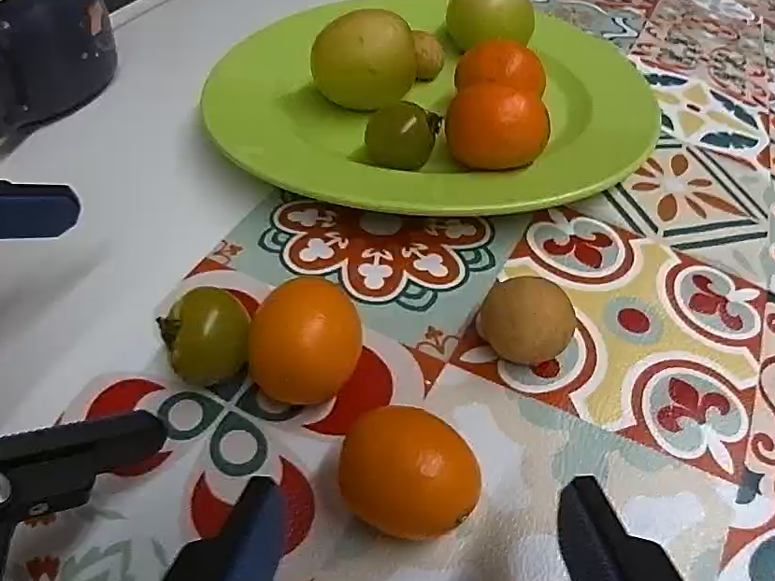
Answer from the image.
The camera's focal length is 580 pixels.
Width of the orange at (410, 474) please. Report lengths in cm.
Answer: 3.4 cm.
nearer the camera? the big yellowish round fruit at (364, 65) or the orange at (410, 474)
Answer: The orange.
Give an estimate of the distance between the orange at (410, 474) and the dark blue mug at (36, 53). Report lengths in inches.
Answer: 11.8 in.
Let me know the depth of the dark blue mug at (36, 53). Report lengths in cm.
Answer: 23.7 cm.
